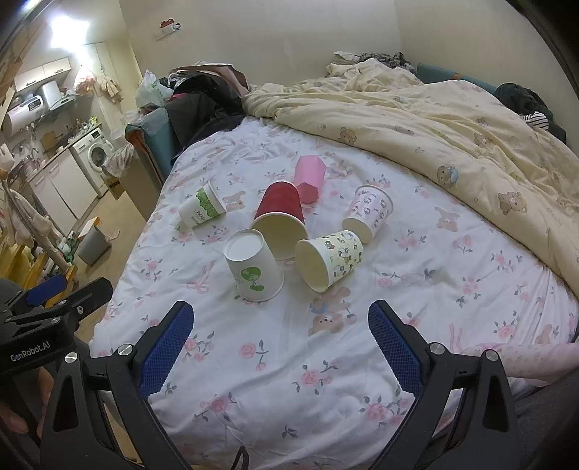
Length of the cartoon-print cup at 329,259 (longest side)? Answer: 8.8 cm
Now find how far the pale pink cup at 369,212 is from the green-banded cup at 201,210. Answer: 29.7 cm
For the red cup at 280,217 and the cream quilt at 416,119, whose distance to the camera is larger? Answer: The cream quilt
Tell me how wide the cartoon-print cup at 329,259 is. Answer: 5.9 cm
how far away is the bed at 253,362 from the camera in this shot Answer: 23.5 cm
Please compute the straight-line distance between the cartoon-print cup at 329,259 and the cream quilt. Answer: 55.5 cm
